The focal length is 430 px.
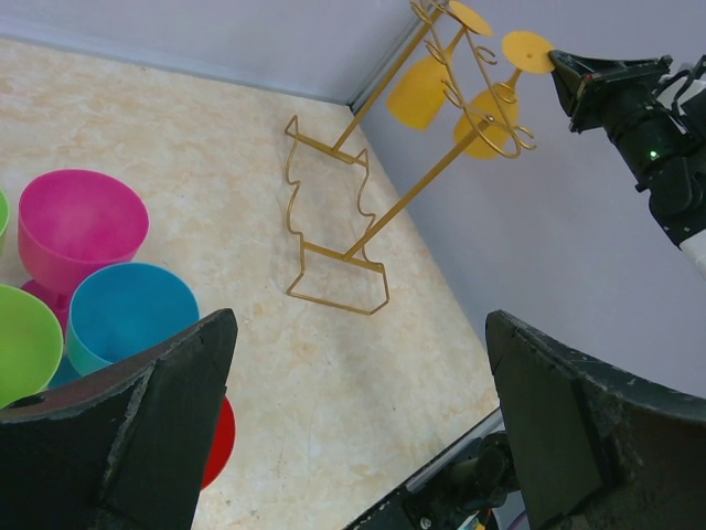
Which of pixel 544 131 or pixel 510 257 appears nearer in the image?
pixel 544 131

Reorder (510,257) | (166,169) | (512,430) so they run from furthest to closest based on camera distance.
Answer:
(510,257)
(166,169)
(512,430)

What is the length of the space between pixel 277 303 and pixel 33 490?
1.738 ft

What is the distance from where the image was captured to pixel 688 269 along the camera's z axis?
25.11 inches

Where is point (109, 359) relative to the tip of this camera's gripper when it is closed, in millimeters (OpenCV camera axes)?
(-220, 63, 227)

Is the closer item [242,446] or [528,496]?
[528,496]

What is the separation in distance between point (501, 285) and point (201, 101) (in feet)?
2.072

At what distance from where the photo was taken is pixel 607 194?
700mm

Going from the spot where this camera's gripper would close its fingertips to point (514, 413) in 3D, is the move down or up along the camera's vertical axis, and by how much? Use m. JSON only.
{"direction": "down", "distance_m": 0.022}

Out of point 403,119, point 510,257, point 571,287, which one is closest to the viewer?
point 403,119

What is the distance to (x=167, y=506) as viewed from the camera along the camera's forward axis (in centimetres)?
9.8

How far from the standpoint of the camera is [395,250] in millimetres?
811

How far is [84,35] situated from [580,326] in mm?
906

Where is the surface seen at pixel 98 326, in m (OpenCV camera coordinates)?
(-0.215, 0.050, 0.353)

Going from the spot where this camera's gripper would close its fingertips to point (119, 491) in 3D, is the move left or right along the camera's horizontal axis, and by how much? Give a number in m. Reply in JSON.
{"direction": "left", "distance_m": 0.045}

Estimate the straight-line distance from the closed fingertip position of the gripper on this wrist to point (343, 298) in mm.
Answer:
518

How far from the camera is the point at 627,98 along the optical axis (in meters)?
0.474

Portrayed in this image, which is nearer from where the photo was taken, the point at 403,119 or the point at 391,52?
the point at 403,119

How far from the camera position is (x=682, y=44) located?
2.021 feet

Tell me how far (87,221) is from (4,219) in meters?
0.082

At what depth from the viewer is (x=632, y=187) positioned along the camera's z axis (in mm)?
675

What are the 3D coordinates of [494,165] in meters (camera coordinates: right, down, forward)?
(0.260, -0.192, 0.822)

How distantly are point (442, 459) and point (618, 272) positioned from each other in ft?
1.362

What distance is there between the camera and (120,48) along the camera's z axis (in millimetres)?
647

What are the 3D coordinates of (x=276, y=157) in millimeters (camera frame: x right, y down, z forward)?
(-142, -186, 740)

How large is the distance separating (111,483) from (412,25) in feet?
3.246

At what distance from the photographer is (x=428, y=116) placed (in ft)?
2.252
